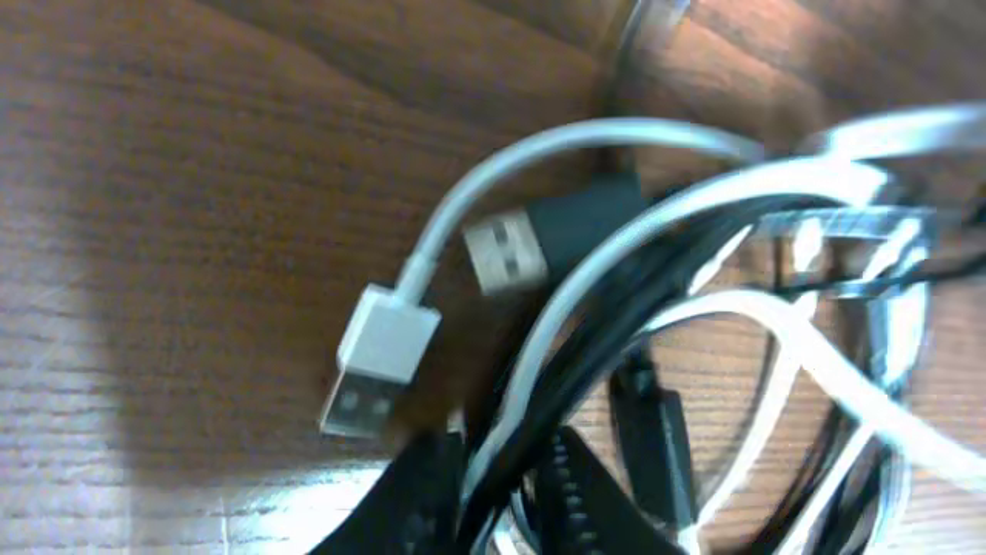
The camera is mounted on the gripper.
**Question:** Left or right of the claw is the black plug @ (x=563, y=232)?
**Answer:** right

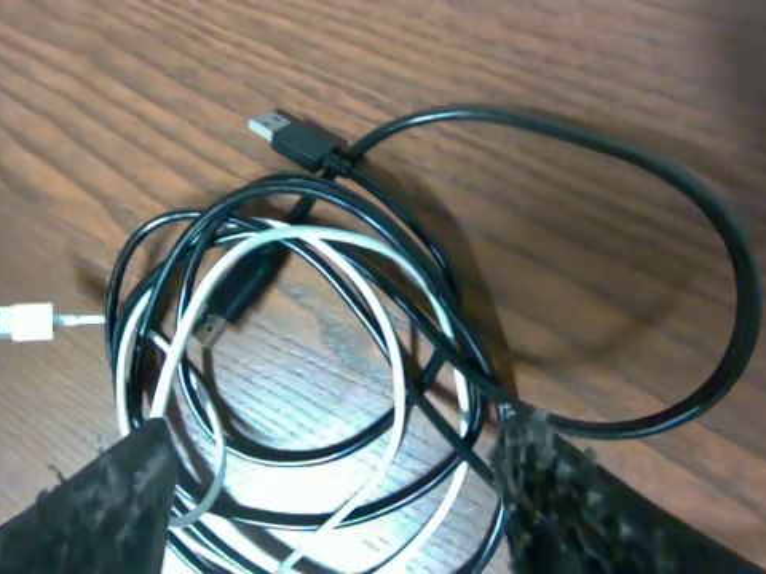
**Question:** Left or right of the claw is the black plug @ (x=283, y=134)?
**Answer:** left

